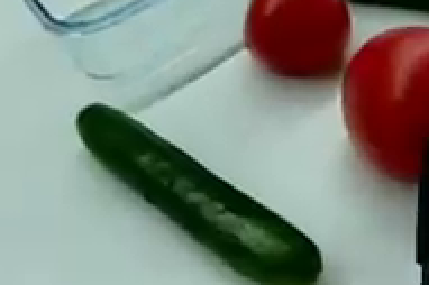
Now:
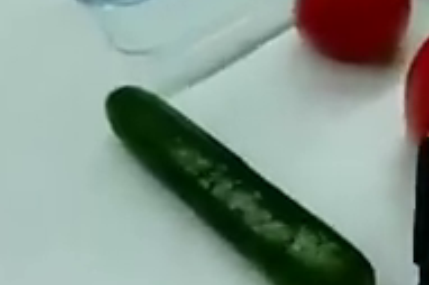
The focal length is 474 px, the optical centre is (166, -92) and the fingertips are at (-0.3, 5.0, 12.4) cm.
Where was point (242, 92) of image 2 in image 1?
[200, 106]
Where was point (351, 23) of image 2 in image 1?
[295, 41]
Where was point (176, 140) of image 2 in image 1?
[141, 149]
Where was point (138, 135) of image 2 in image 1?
[107, 147]
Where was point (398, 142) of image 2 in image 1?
[342, 143]
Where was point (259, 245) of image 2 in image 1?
[218, 236]
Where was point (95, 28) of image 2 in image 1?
[64, 55]
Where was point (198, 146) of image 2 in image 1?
[161, 154]
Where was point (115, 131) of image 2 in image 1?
[86, 144]
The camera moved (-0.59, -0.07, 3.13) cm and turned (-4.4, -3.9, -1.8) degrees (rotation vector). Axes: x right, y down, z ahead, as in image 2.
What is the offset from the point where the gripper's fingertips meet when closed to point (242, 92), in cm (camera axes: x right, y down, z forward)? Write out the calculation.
Same point in image 1: (200, 106)
Lens distortion: too large to triangulate
Depth by eye ≈ 24.6 cm
Right of the camera ≈ 4.2 cm
Down from the camera ≈ 10.2 cm
Offset = (right, down, depth) − fingertips = (4.2, 10.2, 24.6) − (-0.3, 5.0, 12.4) = (4.5, 5.2, 12.2) cm
Between the fingers? no
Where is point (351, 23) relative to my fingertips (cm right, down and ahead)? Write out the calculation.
Same point in image 1: (295, 41)
Lens distortion: too large to triangulate
Depth by eye ≈ 22.4 cm
Right of the camera ≈ 9.4 cm
Down from the camera ≈ 5.9 cm
Offset = (right, down, depth) − fingertips = (9.4, 5.9, 22.4) − (-0.3, 5.0, 12.4) = (9.7, 0.9, 10.0) cm
Between the fingers? no
